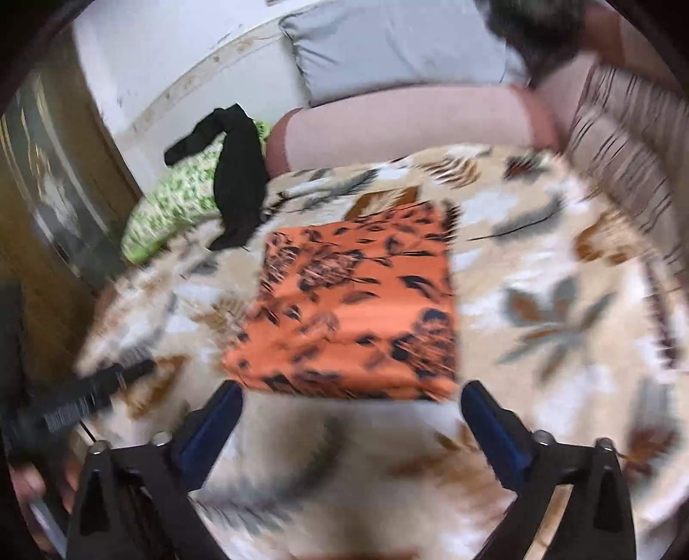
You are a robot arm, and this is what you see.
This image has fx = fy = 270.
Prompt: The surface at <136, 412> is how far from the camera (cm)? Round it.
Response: 30 cm

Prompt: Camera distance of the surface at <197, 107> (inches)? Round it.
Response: 28 in

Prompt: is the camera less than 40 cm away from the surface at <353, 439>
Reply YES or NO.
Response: YES

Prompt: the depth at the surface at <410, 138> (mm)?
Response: 528 mm

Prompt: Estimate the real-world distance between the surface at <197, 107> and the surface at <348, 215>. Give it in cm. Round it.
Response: 89 cm

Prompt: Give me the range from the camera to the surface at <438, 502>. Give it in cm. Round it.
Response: 17 cm

